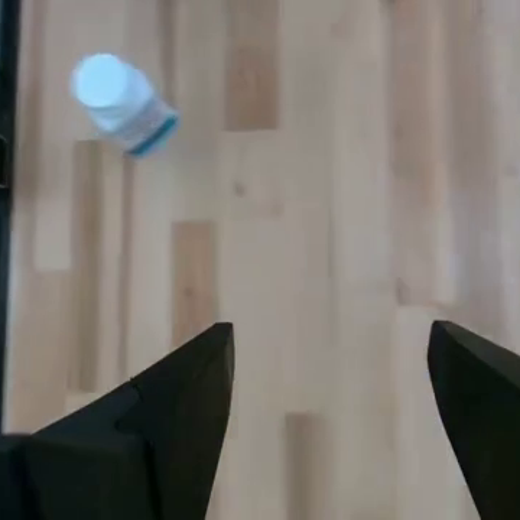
teleop here, will the white bottle fit between the pads at 20 mm open?
(a) No (b) Yes
a
Give me the longest visible dimension of the white bottle.
(a) 39 mm (b) 84 mm
b
Checking: how far is the white bottle from my camera right now?
(a) 335 mm (b) 503 mm (c) 755 mm
a
